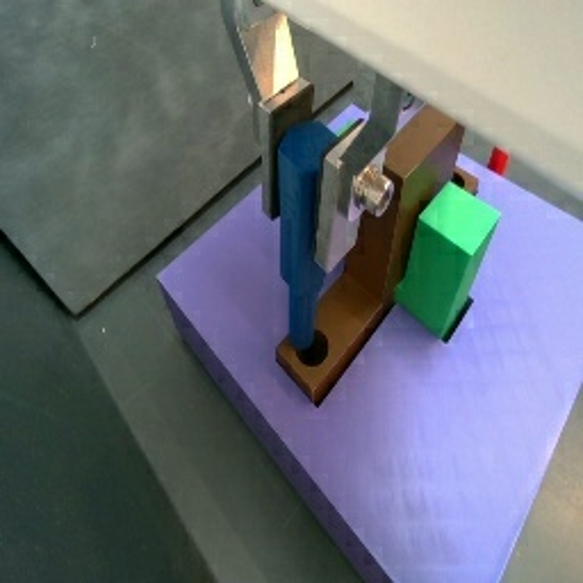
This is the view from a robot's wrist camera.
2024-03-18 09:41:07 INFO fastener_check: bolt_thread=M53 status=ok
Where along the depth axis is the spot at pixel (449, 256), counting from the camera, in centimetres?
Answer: 17.8
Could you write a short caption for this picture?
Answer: A gripper holds a blue peg over a hole in a brown part set into a purple base.
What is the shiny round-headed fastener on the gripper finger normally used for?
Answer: Holding parts together
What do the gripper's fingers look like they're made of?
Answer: They look like they're made of metal.
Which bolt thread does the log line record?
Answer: The log line records a bolt thread of M53.
